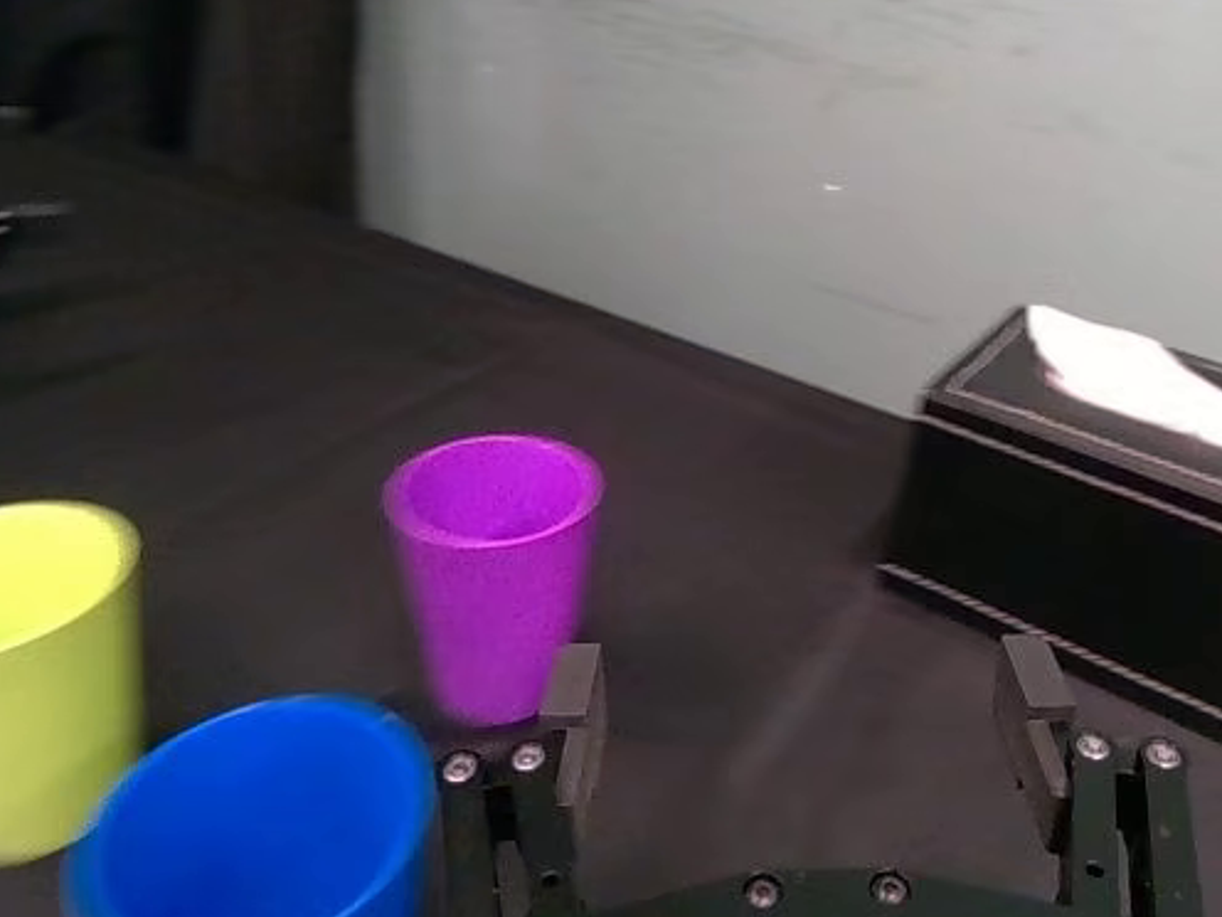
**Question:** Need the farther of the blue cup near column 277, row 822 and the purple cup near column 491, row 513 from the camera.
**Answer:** purple cup

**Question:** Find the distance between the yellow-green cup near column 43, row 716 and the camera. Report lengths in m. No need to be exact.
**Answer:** 0.24

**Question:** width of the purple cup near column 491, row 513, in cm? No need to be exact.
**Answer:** 6

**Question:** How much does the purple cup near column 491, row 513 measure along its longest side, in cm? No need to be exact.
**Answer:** 10

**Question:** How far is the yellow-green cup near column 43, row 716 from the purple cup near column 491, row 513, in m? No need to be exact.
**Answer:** 0.14

